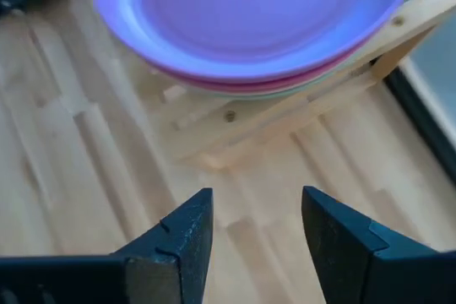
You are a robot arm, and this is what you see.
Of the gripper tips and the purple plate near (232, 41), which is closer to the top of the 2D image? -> the purple plate near (232, 41)
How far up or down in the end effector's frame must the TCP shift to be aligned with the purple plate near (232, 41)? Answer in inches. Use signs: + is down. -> -2.4
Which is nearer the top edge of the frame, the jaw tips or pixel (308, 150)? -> pixel (308, 150)
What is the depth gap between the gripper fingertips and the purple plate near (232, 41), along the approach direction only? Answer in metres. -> 0.077
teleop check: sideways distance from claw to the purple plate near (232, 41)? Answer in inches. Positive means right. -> -0.4
